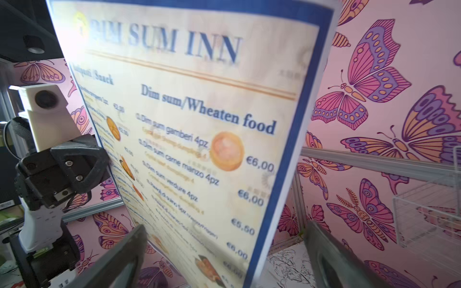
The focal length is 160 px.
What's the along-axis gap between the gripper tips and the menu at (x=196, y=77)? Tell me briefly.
Approx. 0.8 centimetres.
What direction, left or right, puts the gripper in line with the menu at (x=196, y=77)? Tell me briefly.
Left.
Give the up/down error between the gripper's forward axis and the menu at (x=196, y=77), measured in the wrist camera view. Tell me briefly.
Around 8.0 centimetres up, I think.
